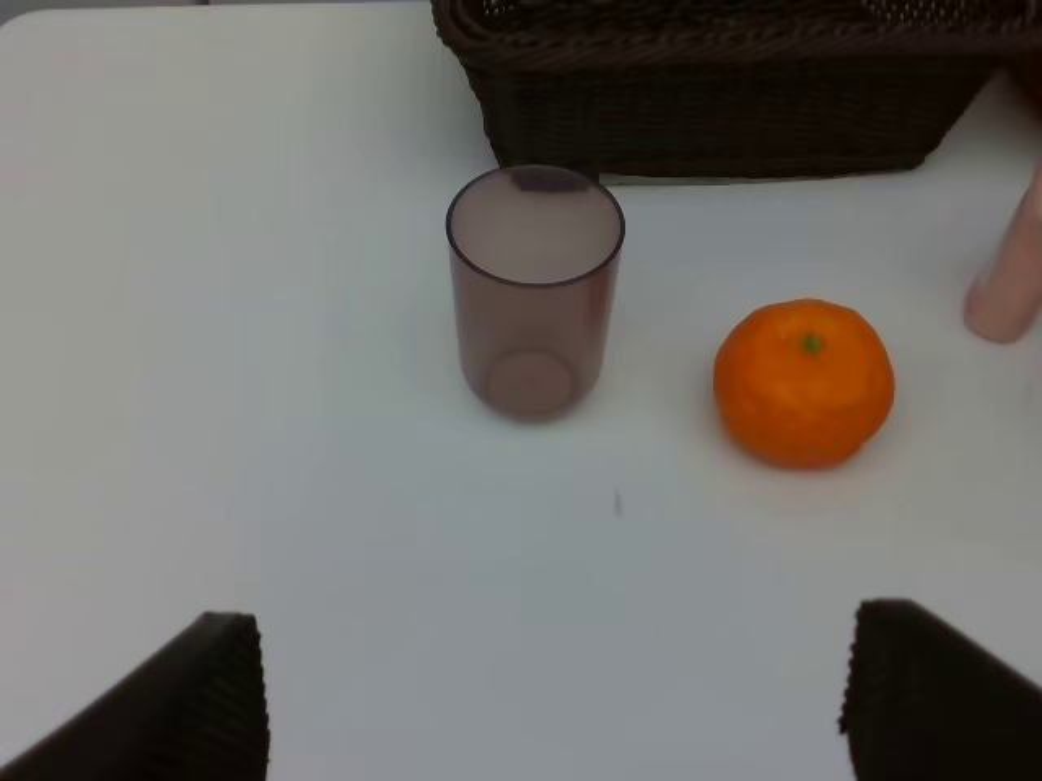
Operator: nearer the camera? the pink bottle or the purplish cup
Robot: The purplish cup
Operator: Depth-wise, which is further back, the orange tangerine or the dark basket?
Robot: The dark basket
Operator: How big is the purplish cup along its longest side, in cm?
Robot: Approximately 11.1 cm
